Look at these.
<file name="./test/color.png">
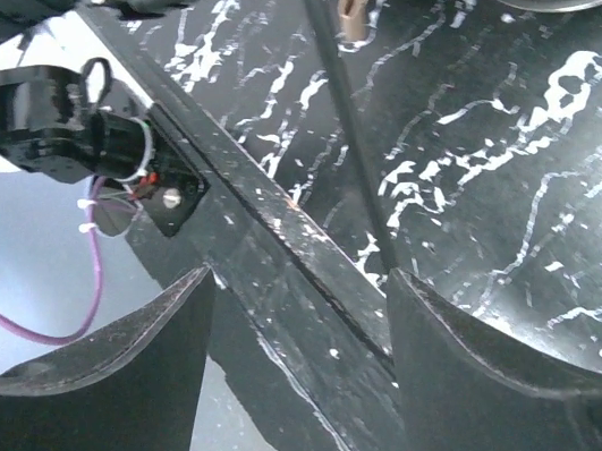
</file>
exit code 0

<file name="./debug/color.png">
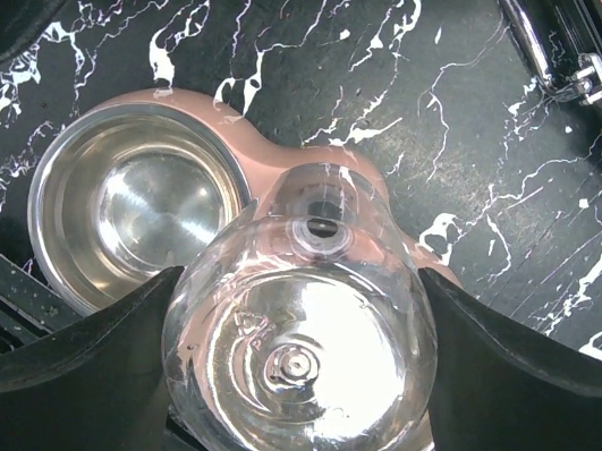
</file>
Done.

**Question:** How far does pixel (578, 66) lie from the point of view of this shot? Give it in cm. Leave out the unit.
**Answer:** 27.7

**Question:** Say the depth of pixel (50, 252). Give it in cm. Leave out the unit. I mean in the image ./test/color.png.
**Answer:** 58.8

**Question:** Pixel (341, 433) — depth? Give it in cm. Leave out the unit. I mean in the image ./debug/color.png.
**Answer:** 11.4

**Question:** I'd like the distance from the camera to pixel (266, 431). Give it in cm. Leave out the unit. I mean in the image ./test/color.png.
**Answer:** 39.5

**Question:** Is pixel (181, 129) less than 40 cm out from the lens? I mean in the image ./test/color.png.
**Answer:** No

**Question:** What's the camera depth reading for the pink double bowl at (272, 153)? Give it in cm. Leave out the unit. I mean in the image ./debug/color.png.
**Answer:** 29.1

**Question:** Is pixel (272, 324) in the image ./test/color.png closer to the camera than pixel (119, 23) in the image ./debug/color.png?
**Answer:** No

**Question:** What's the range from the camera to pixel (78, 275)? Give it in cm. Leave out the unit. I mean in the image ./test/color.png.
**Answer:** 55.2

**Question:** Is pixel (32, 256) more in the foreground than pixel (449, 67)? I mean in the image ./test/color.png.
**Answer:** No

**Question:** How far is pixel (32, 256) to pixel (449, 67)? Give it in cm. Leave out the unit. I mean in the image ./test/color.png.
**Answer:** 53.7

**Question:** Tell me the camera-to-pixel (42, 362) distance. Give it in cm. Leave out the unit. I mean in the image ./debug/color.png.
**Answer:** 7.8

